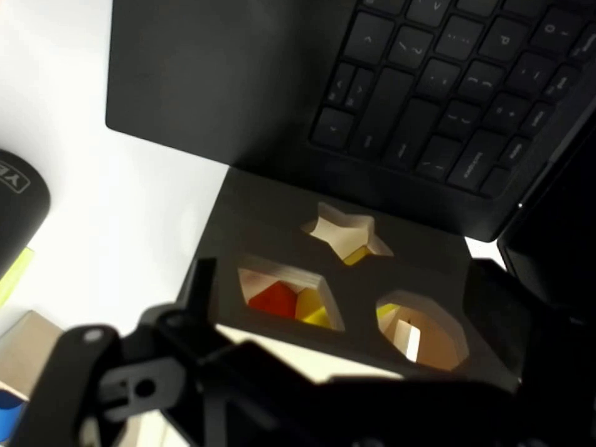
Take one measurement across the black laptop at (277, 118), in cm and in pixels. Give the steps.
Real size ≈ 23.0 cm
Opposite edges: (106, 118), (588, 118)
Size in the image = 588 − 106 = 482 px
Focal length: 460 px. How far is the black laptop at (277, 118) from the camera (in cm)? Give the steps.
Depth = focal length × real size ÷ size in the image = 460 × 23.0 ÷ 482 = 22.0 cm
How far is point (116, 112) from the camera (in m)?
0.240
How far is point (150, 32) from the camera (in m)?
0.215
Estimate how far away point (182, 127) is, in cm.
24.0
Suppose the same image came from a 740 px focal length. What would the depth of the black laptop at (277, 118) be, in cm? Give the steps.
Depth = focal length × real size ÷ size in the image = 740 × 23.0 ÷ 482 = 35.3 cm
